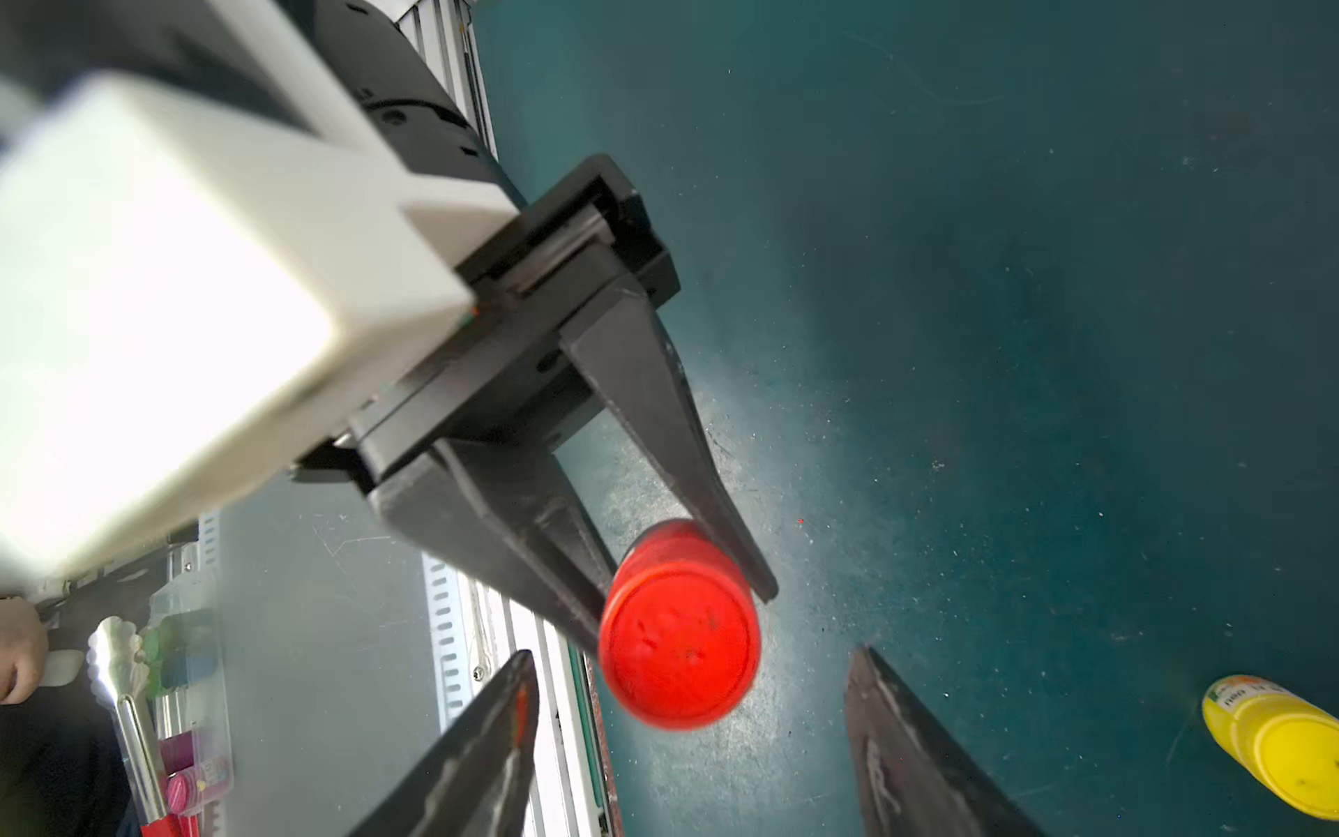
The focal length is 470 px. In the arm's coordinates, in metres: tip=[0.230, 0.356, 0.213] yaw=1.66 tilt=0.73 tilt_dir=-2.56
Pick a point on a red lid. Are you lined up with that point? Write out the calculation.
Red lid: at (678, 645)
Spot straight below the gripper: (683, 677)
Error right in the image ~ 0.003 m
Error up in the image ~ 0.008 m
Image right, in the arm's axes = (cos(yaw), sin(yaw)) = (cos(1.66), sin(1.66)) = (-0.089, 0.996)
Image up, in the arm's axes = (-sin(yaw), cos(yaw)) = (-0.996, -0.089)
Move = error right * image right + error up * image up = 0.003 * (-0.089, 0.996) + 0.008 * (-0.996, -0.089) = (-0.008, 0.002) m
Goal = tip + move = (0.230, 0.356) + (-0.008, 0.002) = (0.222, 0.358) m
Length of the move = sqrt((-0.008)**2 + 0.002**2) = 0.008 m
Lined up (within 0.02 m)? 0.008 < 0.02, so yes
